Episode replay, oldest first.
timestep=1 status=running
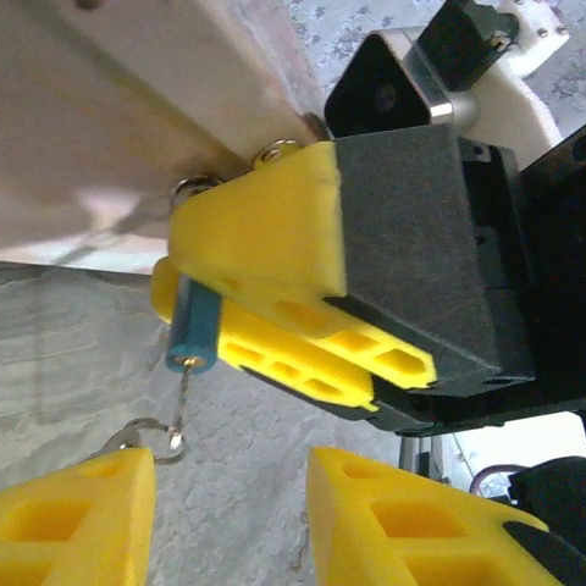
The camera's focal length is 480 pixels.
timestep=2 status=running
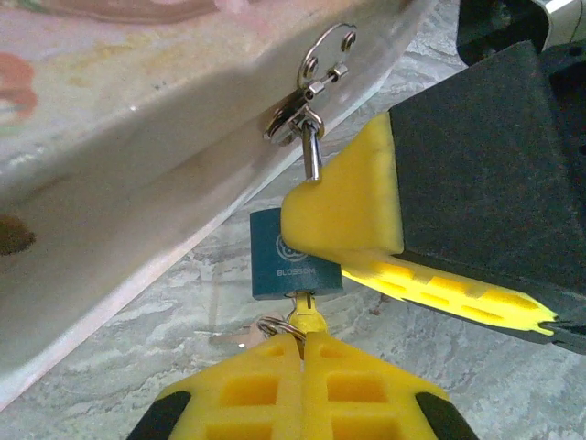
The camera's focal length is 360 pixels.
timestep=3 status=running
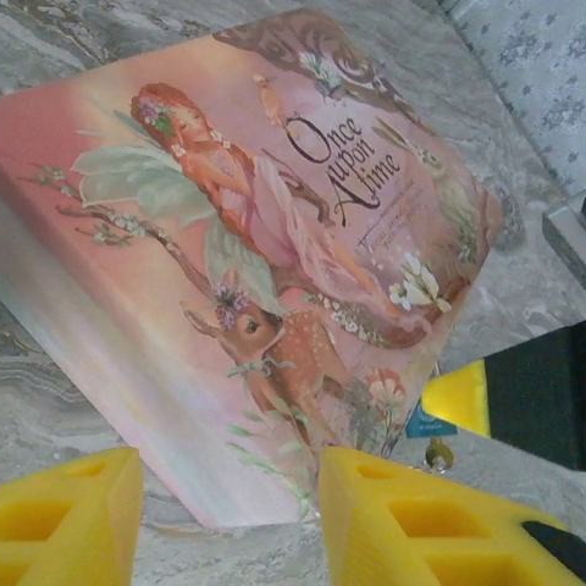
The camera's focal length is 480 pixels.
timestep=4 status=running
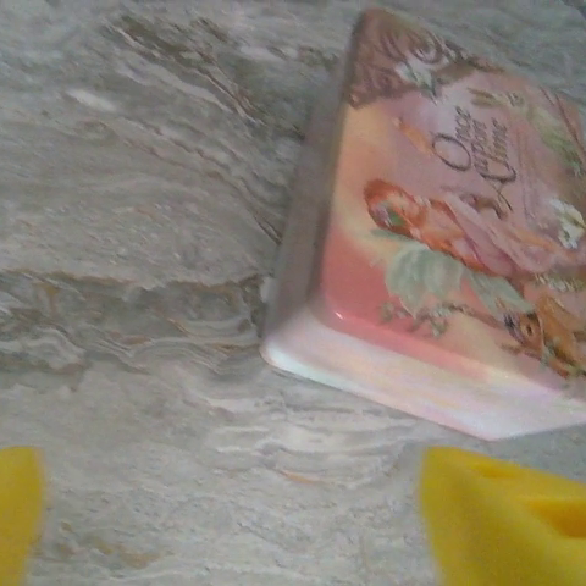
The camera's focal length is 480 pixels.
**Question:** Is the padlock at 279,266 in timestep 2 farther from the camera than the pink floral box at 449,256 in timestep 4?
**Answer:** No.

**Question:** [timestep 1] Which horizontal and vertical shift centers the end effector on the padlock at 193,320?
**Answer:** 0.8 centimetres left, then 2.2 centimetres up.

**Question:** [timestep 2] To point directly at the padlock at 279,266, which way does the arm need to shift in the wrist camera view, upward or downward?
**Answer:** Up.

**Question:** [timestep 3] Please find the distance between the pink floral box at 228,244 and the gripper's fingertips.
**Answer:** About 9.8 centimetres.

